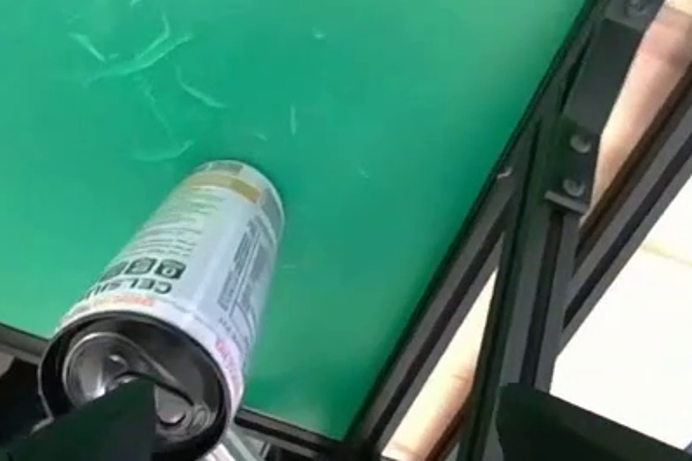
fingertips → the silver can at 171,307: 6.2 cm.
